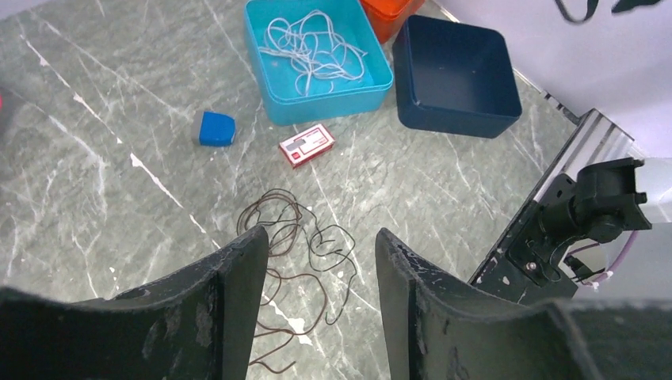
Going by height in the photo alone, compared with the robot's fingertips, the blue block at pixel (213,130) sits higher.
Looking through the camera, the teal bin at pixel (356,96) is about 48.6cm away.
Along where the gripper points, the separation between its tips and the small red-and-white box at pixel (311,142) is 27.3cm.
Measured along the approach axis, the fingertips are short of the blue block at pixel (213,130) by 26.3cm.
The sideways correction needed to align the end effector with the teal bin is 3.3cm right.
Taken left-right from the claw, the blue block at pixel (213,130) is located 15.6cm left.
